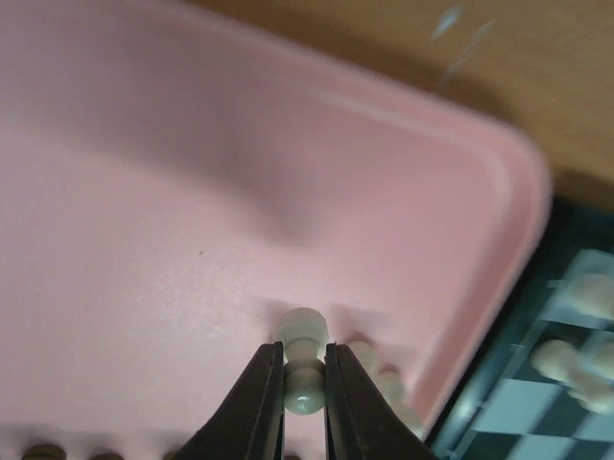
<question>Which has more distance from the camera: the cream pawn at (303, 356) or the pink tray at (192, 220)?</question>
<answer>the pink tray</answer>
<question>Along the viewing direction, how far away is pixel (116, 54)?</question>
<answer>about 9.9 cm</answer>
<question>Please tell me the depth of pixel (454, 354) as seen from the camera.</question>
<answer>about 15.6 cm</answer>
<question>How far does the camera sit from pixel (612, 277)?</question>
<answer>about 14.6 cm</answer>
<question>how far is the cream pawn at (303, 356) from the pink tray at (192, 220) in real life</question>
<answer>about 5.7 cm</answer>
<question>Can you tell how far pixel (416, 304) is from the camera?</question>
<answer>about 15.2 cm</answer>
